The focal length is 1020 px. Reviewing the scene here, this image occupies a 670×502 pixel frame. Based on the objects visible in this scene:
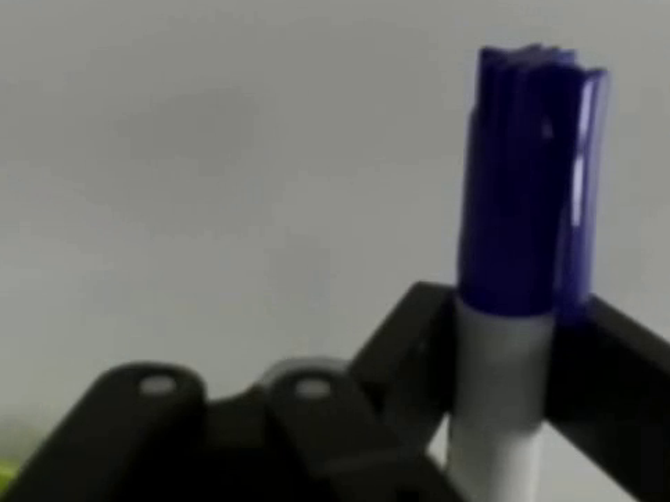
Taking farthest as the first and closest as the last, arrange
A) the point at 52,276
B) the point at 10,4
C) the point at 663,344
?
the point at 52,276
the point at 10,4
the point at 663,344

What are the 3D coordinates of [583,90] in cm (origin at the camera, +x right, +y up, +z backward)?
(3.3, 2.2, -13.6)

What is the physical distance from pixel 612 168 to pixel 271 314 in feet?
0.271

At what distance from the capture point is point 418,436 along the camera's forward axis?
0.118 metres

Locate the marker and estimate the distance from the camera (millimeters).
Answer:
[531,187], 141 millimeters

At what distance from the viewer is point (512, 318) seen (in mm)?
147

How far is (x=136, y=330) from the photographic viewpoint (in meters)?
0.229

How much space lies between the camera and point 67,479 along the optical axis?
10.4cm

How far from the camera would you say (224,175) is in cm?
21.8

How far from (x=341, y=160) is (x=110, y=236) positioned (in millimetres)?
53

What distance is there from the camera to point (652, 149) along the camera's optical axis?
0.735 ft

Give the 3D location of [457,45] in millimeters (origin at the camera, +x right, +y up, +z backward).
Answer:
(25, 43, -212)

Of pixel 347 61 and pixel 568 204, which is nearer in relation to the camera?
pixel 568 204

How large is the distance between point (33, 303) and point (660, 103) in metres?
0.144

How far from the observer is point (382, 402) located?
126 millimetres

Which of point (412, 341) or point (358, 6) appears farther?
point (358, 6)

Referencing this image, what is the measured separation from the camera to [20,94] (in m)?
0.207

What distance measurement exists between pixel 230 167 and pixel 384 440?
0.374ft
